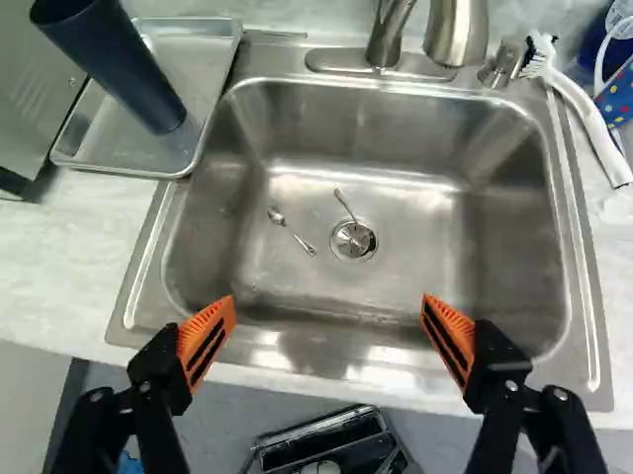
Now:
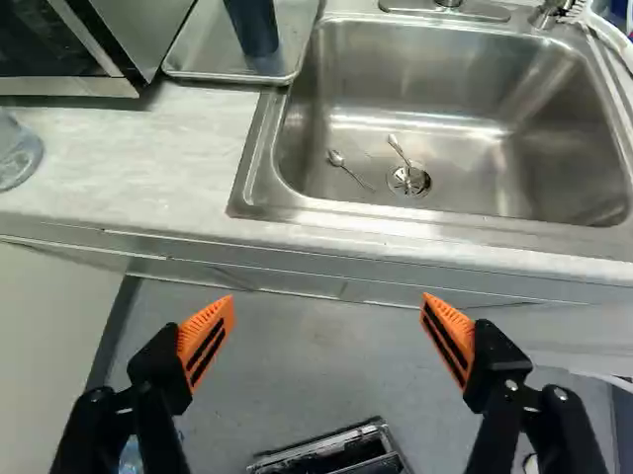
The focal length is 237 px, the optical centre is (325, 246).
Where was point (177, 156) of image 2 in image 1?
[65, 262]
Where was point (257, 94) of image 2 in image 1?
[155, 183]
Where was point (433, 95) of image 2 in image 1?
[377, 152]
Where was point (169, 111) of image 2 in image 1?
[62, 204]
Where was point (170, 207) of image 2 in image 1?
[55, 329]
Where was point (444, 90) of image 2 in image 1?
[387, 148]
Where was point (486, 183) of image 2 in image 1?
[436, 243]
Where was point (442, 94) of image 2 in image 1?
[386, 151]
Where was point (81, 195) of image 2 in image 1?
out of view
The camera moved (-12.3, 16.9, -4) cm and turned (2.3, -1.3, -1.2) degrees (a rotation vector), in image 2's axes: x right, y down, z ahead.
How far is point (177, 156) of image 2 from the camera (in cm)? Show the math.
In image 1: (65, 262)
Lens distortion: too large to triangulate
Estimated depth ~ 36.7 cm
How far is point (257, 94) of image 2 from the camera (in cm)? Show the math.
In image 1: (155, 183)
Lens distortion: small
Without the rotation = (155, 183) rotated by (-2.3, 1.3, 1.2) degrees = (166, 191)
Shift in y = 191 - 94 = 97 px
Pixels from centre = 191 - 246 = -55 px
Depth = (focal length * move down - pixels from centre * move ahead) / shift = (237 * 16.9 - (-55) * (-4)) / 97 = (4005.3 - 220) / 97 = 3785.3 / 97 = 39.0 cm
